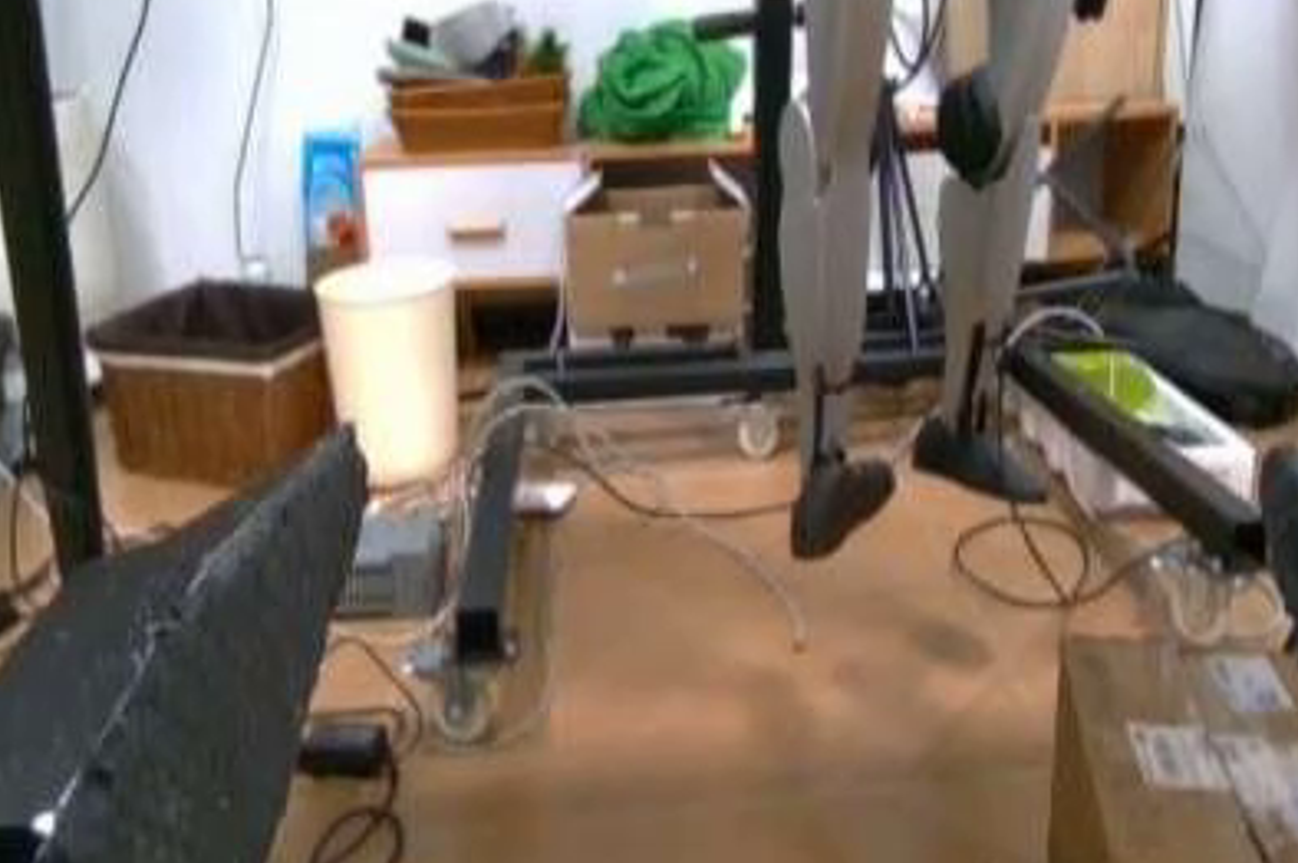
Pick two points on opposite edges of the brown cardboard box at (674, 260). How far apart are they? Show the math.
Real size ≈ 35.3 cm
Opposite edges: (568, 260), (746, 260)
Apparent size = 746 - 568 = 178 px
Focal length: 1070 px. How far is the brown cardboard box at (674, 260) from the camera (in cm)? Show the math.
Depth = focal length · real size / apparent size = 1070 · 35.3 / 178 = 212.2 cm
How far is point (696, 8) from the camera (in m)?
2.52
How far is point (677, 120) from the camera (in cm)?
226.0
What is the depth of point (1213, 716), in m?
0.89
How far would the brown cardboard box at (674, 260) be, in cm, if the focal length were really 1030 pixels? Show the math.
Depth = focal length · real size / apparent size = 1030 · 35.3 / 178 = 204.3 cm
